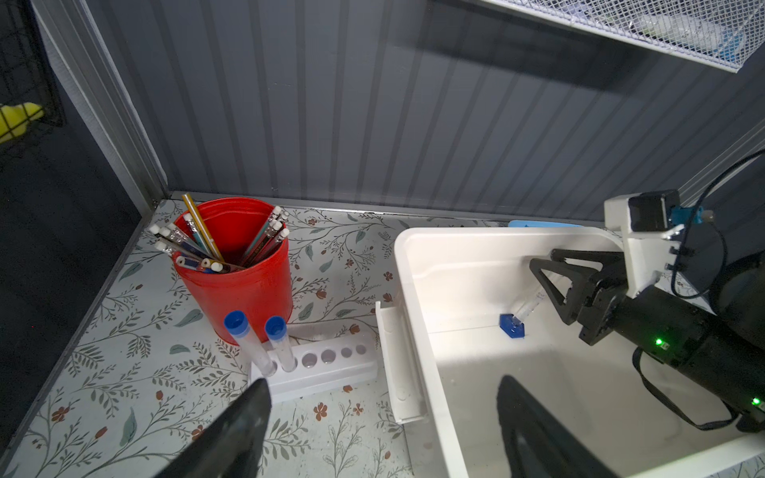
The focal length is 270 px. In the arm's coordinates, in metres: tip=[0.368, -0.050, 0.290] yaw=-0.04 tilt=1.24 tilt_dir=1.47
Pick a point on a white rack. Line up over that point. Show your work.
White rack: at (331, 369)
Where the gripper would land: (336, 477)
Gap right in the picture ≈ -0.018 m
Gap up in the picture ≈ 0.086 m
Picture right, in the arm's axes = (cos(yaw), sin(yaw)) = (cos(-0.04), sin(-0.04)) = (0.999, -0.040)
Picture up, in the arm's axes = (-sin(yaw), cos(yaw)) = (0.040, 0.999)
Move = gap right * picture right + gap up * picture up = -0.018 * (0.999, -0.040) + 0.086 * (0.040, 0.999) = (-0.015, 0.087) m
New position = tip + move = (0.368, -0.050) + (-0.015, 0.087) = (0.353, 0.037) m
Distance to move = sqrt((-0.015)^2 + 0.087^2) = 0.088 m
Lined up before moving (within 0.02 m)? 0.088 >= 0.02, so no
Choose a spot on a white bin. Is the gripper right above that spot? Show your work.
White bin: at (413, 298)
Where the gripper would land: (336, 477)
Gap right in the picture ≈ 0.048 m
Gap up in the picture ≈ 0.103 m
Picture right, in the arm's axes = (cos(yaw), sin(yaw)) = (cos(-0.04), sin(-0.04)) = (0.999, -0.040)
Picture up, in the arm's axes = (-sin(yaw), cos(yaw)) = (0.040, 0.999)
Move = gap right * picture right + gap up * picture up = 0.048 * (0.999, -0.040) + 0.103 * (0.040, 0.999) = (0.052, 0.101) m
New position = tip + move = (0.368, -0.050) + (0.052, 0.101) = (0.420, 0.051) m
Distance to move = sqrt(0.052^2 + 0.101^2) = 0.114 m
Lined up (within 0.02 m)? 0.114 >= 0.02, so no
